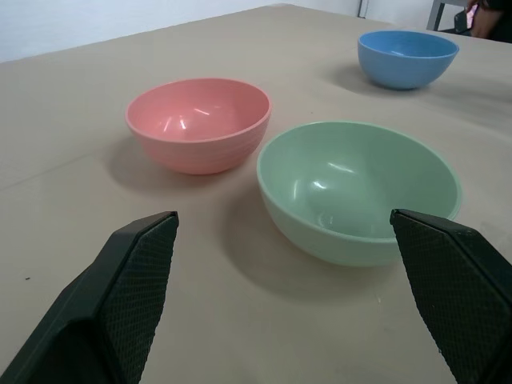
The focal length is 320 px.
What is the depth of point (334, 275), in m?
0.205
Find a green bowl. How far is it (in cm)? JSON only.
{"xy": [359, 191], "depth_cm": 26.0}
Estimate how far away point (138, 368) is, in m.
0.070
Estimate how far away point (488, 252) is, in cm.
6.7
